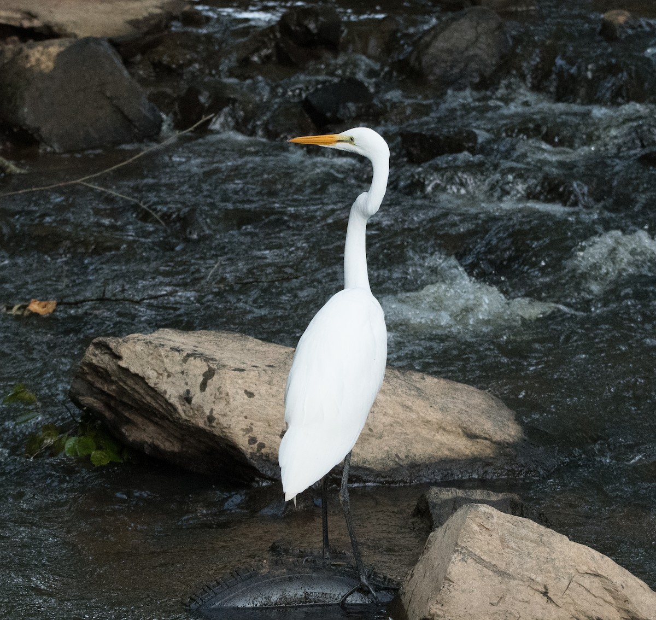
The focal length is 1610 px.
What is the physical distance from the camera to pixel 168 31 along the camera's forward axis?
73.3 ft

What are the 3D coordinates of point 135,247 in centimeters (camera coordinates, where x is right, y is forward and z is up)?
(-153, 1277, 50)

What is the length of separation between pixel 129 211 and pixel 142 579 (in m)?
8.57

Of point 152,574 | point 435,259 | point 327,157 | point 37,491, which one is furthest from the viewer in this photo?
point 327,157

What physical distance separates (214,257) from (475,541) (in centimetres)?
786

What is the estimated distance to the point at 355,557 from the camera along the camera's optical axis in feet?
18.4

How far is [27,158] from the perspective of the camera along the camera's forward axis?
1637 centimetres

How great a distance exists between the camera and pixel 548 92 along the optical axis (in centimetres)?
1917

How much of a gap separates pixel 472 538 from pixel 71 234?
8.57 m

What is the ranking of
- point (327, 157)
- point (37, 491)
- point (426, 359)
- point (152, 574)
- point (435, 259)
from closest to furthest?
point (152, 574), point (37, 491), point (426, 359), point (435, 259), point (327, 157)

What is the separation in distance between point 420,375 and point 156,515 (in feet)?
6.18

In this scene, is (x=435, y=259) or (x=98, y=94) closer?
(x=435, y=259)

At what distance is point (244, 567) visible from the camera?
5.62 meters

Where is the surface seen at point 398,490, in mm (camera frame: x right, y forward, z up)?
(312, 7137, -801)

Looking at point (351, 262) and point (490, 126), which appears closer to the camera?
point (351, 262)

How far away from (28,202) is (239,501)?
7.86 metres

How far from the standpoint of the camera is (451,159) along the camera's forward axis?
15.5m

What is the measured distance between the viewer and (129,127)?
17.5 meters

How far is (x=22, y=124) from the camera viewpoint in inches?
651

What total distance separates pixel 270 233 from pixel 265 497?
6.63 metres

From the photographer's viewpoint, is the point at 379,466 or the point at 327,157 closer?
the point at 379,466

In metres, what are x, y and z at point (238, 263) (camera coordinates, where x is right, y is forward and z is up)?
(-0.69, 12.36, 0.36)

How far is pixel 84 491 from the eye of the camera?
23.6 ft
